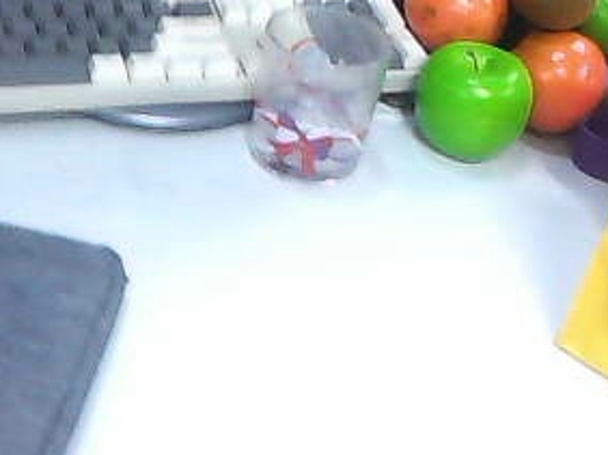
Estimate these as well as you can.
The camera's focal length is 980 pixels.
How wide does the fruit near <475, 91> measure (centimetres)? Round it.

about 8 cm

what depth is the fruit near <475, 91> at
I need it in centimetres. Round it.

about 65 cm

